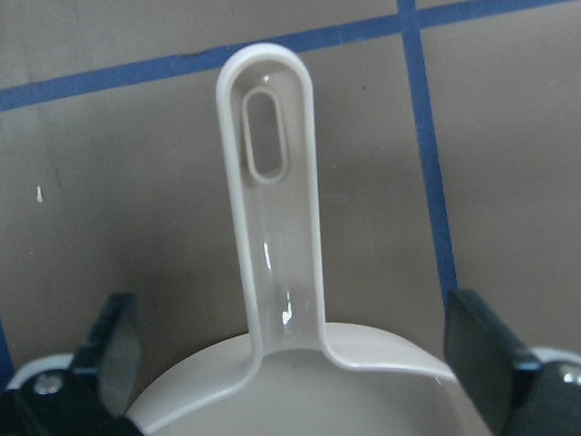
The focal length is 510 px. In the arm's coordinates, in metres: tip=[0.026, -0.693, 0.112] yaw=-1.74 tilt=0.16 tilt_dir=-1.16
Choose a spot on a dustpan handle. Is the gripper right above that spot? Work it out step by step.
Dustpan handle: pixel (269, 194)
Where the gripper would land: (271, 259)
Gap right in the picture: about -0.002 m
Gap up in the picture: about 0.027 m
Picture right, in the arm's axes = (cos(yaw), sin(yaw)) = (cos(-1.74), sin(-1.74)) = (-0.168, -0.986)
Picture up, in the arm's axes = (-sin(yaw), cos(yaw)) = (0.986, -0.168)
Move = gap right * picture right + gap up * picture up = -0.002 * (-0.168, -0.986) + 0.027 * (0.986, -0.168) = (0.027, -0.003) m
Target = tip + move = (0.026, -0.693) + (0.027, -0.003) = (0.053, -0.696) m
Length of the move = sqrt(0.027^2 + (-0.003)^2) = 0.027 m
Lined up (within 0.02 m)? 0.027 >= 0.02, so no
